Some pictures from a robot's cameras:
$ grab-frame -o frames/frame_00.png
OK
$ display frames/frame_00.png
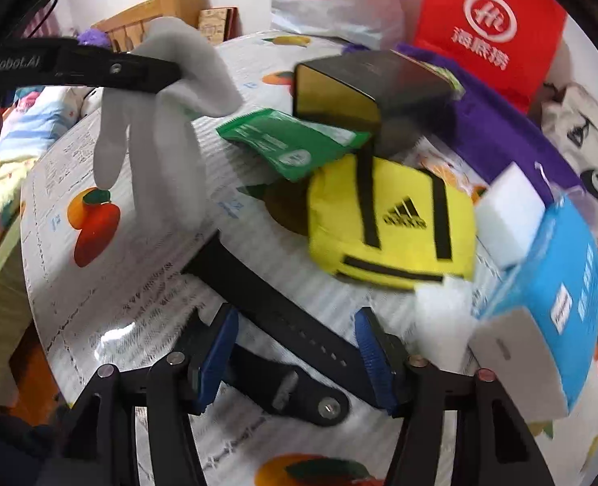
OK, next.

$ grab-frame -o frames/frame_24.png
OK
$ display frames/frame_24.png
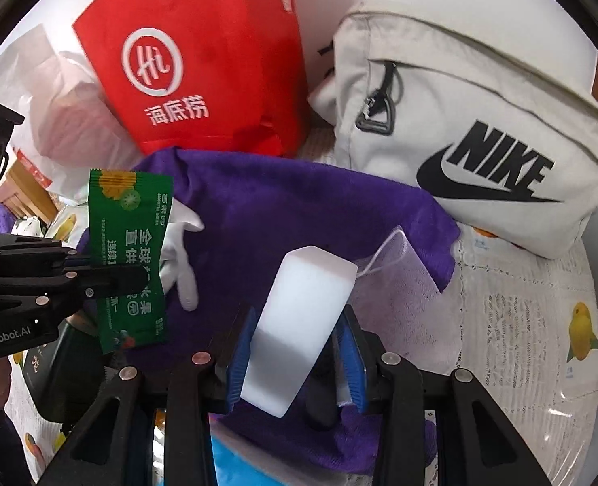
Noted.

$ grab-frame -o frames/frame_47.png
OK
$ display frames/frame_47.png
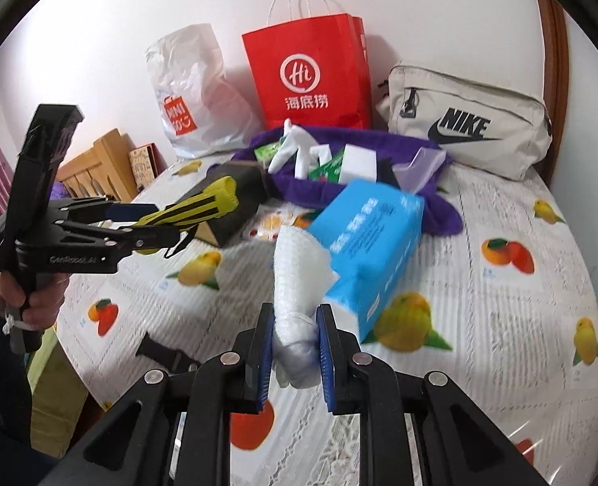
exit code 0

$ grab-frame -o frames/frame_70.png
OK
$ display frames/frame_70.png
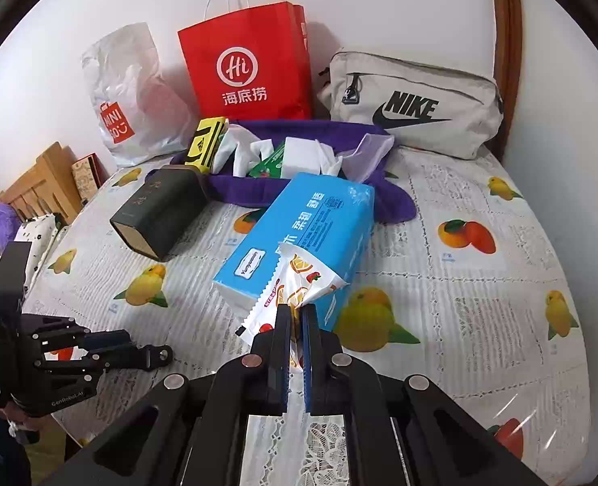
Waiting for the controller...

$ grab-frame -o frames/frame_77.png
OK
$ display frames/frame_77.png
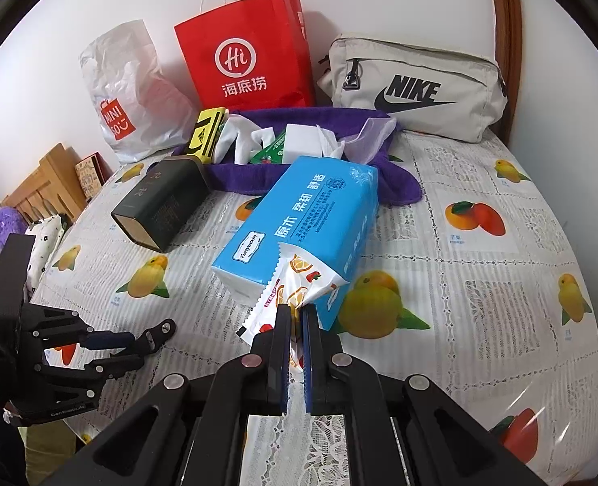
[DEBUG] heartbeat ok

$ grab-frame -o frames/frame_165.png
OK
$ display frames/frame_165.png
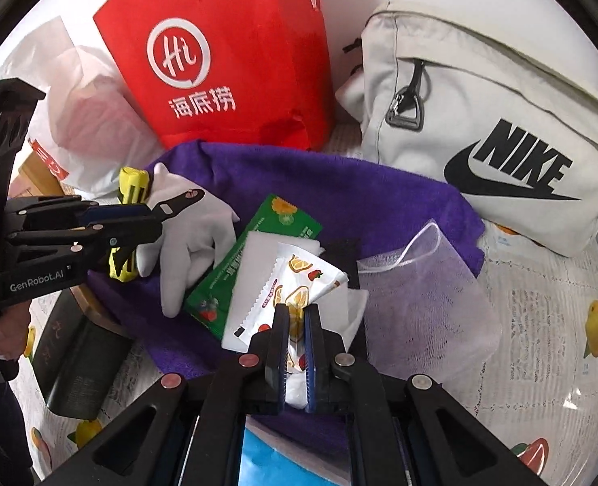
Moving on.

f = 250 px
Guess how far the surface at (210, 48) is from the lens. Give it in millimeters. 162 mm.
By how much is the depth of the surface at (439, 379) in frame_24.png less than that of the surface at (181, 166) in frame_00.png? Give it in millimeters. 33 mm.
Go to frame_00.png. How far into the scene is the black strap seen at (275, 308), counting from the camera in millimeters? 121 mm.
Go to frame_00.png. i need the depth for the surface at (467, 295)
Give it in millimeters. 116 mm.
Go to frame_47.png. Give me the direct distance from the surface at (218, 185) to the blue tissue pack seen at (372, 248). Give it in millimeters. 136 mm.
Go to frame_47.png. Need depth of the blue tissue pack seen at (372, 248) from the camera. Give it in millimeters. 196 mm.
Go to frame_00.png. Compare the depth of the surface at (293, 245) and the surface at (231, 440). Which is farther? The surface at (293, 245).
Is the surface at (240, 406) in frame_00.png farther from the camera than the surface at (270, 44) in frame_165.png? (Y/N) N.
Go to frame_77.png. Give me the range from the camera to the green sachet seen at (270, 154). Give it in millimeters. 344 mm.
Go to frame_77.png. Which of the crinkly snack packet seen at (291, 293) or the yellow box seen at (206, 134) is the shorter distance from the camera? The crinkly snack packet.
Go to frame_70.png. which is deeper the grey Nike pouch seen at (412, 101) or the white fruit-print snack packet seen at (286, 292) The grey Nike pouch.
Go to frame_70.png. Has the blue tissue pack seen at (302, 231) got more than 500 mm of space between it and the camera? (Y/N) N.
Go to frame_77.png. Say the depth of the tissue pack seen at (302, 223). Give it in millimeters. 184 mm.
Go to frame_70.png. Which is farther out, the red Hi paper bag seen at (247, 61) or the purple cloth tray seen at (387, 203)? The red Hi paper bag.
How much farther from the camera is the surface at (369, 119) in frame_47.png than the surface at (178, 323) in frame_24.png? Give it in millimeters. 300 mm.
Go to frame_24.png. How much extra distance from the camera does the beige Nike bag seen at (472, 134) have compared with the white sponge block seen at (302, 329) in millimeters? 43 mm.
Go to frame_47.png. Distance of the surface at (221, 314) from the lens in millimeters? 243 mm.
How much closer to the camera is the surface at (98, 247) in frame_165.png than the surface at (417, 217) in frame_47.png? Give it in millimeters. 120 mm.
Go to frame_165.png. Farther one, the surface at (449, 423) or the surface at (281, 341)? The surface at (281, 341).
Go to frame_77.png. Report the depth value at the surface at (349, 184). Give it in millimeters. 207 mm.
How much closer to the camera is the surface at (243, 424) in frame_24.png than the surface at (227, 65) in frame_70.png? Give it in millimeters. 262 mm.
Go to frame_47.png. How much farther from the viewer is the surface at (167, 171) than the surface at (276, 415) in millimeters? 405 mm.
